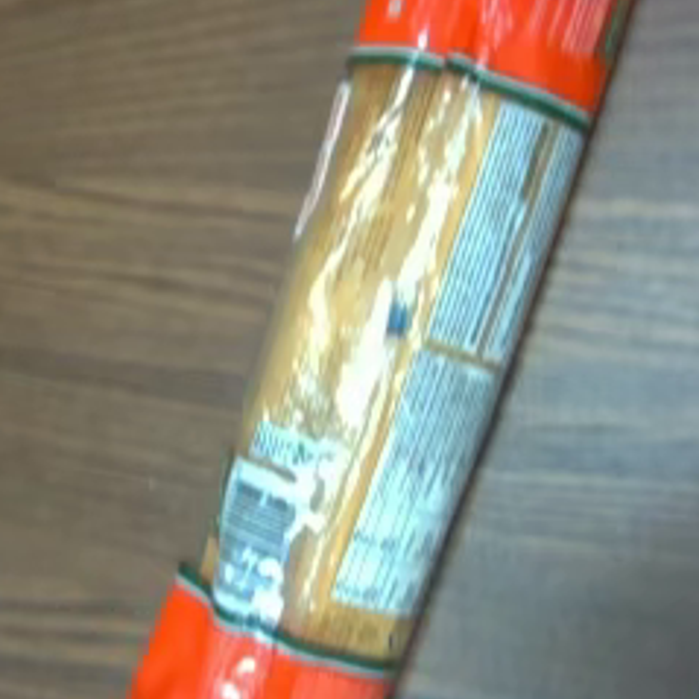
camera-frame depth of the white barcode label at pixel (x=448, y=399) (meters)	0.29
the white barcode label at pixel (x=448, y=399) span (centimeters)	8
